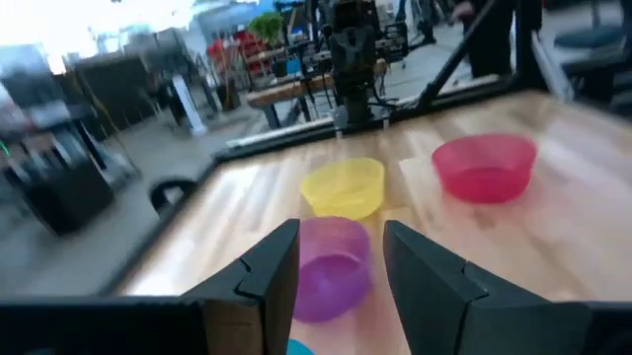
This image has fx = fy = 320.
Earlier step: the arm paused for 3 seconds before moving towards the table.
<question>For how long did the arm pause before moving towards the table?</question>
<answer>The arm paused for 3 seconds.</answer>
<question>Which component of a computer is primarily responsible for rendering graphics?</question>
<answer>The graphics processing unit (GPU)</answer>
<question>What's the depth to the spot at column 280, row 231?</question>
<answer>9.5 cm</answer>
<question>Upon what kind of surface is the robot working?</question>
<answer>It is working on a light wooden tabletop.</answer>
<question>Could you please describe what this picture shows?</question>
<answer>The picture shows a robot gripper's two dark fingers above a wooden tabletop with several colourful bowls, with a cluttered workspace blurred in the background.</answer>
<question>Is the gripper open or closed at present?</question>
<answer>The gripper is open.</answer>
